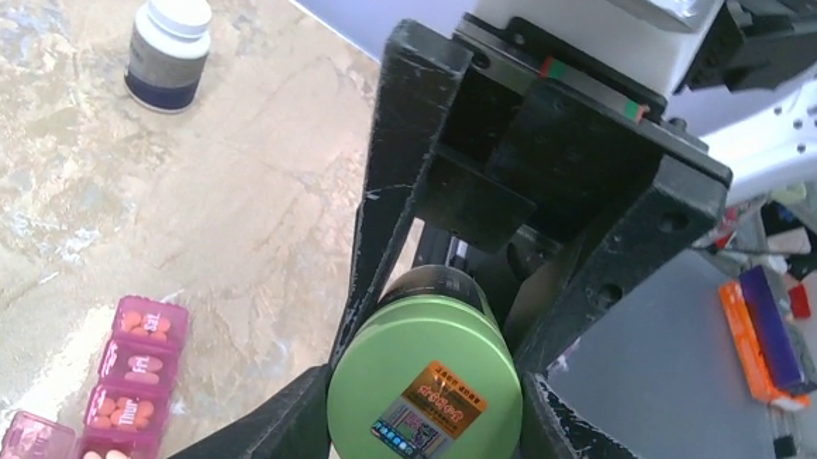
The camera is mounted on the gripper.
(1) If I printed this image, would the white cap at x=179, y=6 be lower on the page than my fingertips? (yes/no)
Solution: No
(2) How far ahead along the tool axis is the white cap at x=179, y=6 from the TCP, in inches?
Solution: 12.6 inches
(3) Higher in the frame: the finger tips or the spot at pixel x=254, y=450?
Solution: The finger tips
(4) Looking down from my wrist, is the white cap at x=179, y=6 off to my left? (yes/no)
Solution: Yes
